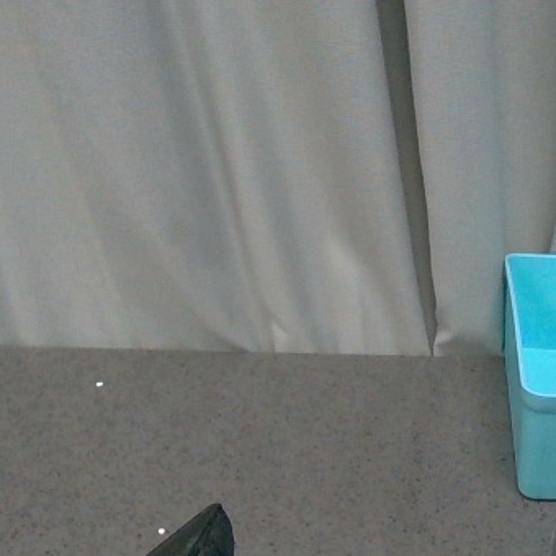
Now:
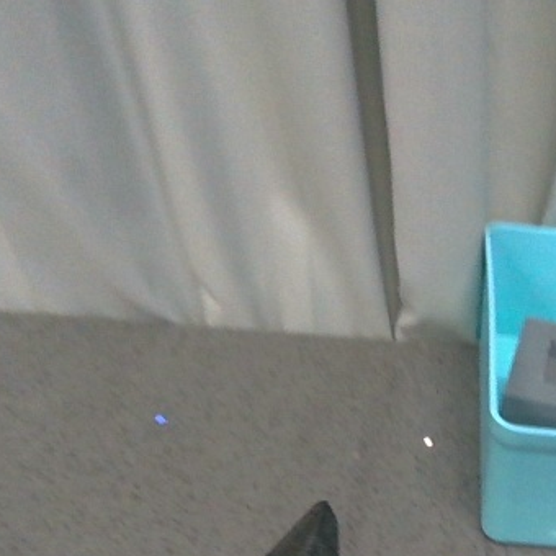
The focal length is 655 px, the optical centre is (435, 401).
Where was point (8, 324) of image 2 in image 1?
[115, 358]
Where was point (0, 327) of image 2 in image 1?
[109, 361]
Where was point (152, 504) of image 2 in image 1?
[253, 483]
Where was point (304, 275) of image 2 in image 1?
[357, 305]
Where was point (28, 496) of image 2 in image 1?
[155, 481]
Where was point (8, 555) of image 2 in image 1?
[148, 521]
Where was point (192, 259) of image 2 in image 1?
[265, 296]
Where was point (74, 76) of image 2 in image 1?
[179, 156]
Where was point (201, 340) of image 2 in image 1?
[274, 363]
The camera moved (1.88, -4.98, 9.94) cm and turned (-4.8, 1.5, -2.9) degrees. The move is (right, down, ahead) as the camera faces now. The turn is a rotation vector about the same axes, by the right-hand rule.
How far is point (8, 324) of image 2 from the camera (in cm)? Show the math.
In image 1: (115, 358)
Lens distortion: small
Corrected for the turn = (115, 358) rotated by (4.8, -1.5, 2.9) degrees = (94, 284)
Shift in x = 94 - 8 = 86 px
Pixels from centre = 94 - 435 = -341 px
Depth = (focal length · move right - pixels from centre · move ahead) / shift = (655 · 1.88 - (-341) · 9.94) / 86 = (1231.4 - (-3389.54)) / 86 = 4620.94 / 86 = 53.7 cm
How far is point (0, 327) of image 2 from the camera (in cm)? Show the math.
In image 1: (109, 361)
Lens distortion: small
Corrected for the turn = (109, 361) rotated by (4.8, -1.5, 2.9) degrees = (88, 287)
Shift in x = 88 - 0 = 88 px
Pixels from centre = 88 - 435 = -347 px
Depth = (focal length · move right - pixels from centre · move ahead) / shift = (655 · 1.88 - (-347) · 9.94) / 88 = (1231.4 - (-3449.18)) / 88 = 4680.58 / 88 = 53.2 cm
